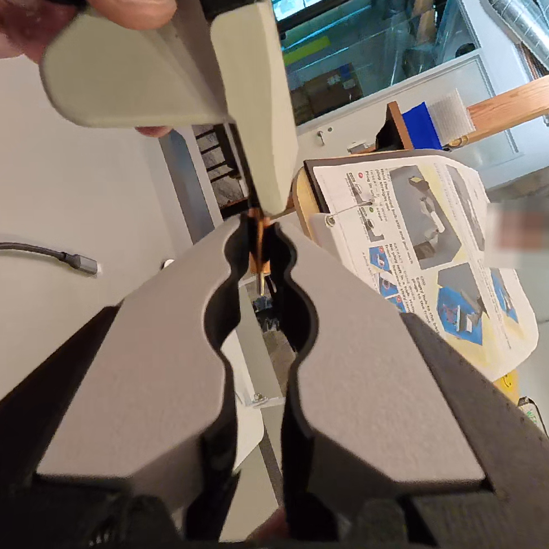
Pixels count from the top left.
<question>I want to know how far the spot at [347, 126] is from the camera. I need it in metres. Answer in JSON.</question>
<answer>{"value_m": 4.228}</answer>
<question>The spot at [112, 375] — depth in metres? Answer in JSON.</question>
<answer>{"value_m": 0.078}</answer>
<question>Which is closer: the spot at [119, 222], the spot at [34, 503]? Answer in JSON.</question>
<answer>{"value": "spot at [34, 503]"}</answer>
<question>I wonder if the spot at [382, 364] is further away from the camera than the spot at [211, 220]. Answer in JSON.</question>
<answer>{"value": false}</answer>
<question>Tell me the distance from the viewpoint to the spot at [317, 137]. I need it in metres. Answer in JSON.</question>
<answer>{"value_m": 4.295}</answer>
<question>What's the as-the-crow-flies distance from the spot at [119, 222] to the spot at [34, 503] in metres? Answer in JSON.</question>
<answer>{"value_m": 0.383}</answer>
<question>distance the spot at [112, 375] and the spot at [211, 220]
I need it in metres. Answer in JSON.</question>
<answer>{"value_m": 0.635}</answer>
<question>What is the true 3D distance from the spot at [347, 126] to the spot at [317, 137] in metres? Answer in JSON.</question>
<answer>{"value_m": 0.291}</answer>
